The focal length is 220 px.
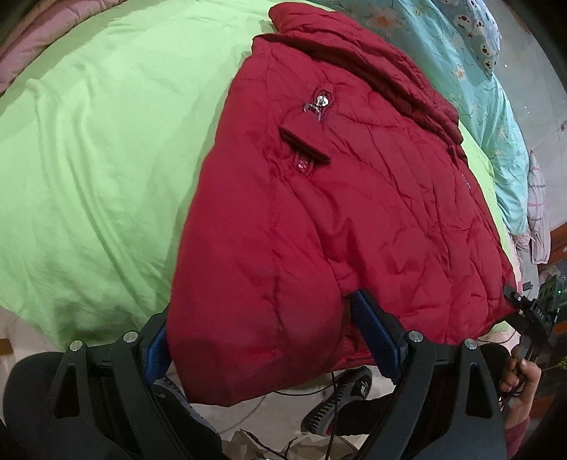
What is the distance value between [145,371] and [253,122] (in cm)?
12.1

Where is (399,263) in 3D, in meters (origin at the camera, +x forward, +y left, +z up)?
(0.124, -0.082, -0.021)

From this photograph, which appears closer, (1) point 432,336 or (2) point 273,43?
(1) point 432,336

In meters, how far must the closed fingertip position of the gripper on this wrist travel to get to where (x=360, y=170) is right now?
0.107

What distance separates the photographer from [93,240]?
3.86 inches

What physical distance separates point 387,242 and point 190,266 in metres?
0.115

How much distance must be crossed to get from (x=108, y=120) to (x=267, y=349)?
0.614 feet

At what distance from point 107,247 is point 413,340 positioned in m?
0.158

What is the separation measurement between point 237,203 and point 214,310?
42mm

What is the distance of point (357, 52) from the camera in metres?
0.201

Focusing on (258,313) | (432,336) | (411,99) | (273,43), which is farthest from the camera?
(411,99)

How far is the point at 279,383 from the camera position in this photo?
0.074 meters

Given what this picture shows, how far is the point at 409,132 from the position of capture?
0.242 meters

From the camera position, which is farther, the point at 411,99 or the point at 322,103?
the point at 411,99

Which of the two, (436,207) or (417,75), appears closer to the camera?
(436,207)

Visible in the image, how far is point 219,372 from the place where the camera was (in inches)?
2.42

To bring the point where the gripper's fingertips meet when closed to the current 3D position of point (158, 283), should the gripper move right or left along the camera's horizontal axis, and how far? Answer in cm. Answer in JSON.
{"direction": "left", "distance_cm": 6.6}

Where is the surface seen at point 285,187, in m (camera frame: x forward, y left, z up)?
(0.104, -0.006, 0.021)

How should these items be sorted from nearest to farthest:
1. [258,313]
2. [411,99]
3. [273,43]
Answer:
[258,313], [273,43], [411,99]

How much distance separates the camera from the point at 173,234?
116mm

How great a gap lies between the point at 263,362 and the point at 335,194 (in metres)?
0.096

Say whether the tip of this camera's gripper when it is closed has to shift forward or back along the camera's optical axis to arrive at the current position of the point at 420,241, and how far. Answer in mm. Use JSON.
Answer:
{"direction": "forward", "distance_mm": 20}

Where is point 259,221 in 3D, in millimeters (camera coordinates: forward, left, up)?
(87, 5, 4)

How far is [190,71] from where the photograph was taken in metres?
0.165

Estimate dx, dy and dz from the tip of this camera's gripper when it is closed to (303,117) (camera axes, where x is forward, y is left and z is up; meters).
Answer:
(0.007, -0.022, 0.115)

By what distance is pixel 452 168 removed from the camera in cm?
25.7

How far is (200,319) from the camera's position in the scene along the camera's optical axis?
0.213 ft
